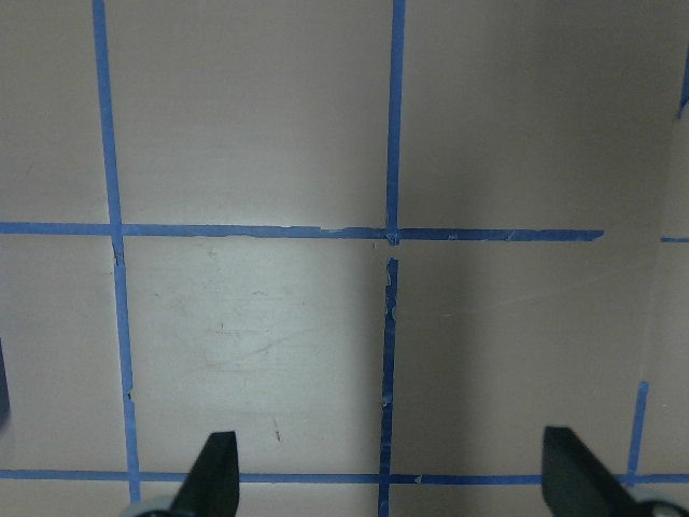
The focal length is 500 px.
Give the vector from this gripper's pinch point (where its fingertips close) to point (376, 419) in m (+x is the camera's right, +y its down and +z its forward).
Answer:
(0.015, 0.093, 0.311)

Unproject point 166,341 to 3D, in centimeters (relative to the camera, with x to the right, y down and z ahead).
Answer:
(-16.4, 7.4, 45.3)

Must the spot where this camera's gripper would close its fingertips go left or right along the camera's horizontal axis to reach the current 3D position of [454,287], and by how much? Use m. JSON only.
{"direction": "right", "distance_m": 0.084}

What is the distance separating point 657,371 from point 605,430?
2.90 inches

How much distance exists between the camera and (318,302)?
448 millimetres

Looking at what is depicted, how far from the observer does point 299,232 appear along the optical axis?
0.435 m

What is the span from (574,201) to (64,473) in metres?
0.537

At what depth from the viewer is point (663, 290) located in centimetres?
45.0

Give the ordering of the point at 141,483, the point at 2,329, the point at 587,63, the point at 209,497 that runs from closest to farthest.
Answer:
the point at 209,497
the point at 587,63
the point at 2,329
the point at 141,483

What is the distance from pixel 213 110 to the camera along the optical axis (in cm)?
41.4

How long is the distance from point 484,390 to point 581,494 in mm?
361

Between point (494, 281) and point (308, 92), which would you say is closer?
point (308, 92)

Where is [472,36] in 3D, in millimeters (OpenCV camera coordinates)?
(101, -182, 405)

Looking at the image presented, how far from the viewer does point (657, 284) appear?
0.448 m

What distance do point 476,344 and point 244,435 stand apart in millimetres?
233

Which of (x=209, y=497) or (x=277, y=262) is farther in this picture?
(x=277, y=262)

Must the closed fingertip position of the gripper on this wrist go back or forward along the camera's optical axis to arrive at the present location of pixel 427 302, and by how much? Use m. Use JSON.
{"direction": "forward", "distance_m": 0.289}

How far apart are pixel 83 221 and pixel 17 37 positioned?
154 mm

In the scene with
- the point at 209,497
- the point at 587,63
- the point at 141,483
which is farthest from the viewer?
the point at 141,483

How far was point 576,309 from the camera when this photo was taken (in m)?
0.452

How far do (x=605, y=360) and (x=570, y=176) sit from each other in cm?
17.5

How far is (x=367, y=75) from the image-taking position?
1.345 ft

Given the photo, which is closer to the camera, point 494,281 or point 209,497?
point 209,497

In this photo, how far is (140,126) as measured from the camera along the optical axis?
0.416 metres

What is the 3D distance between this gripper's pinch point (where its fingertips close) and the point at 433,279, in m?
0.295

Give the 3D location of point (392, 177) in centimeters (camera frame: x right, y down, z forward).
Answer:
(3.8, -7.1, 42.7)

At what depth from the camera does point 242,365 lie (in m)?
0.459
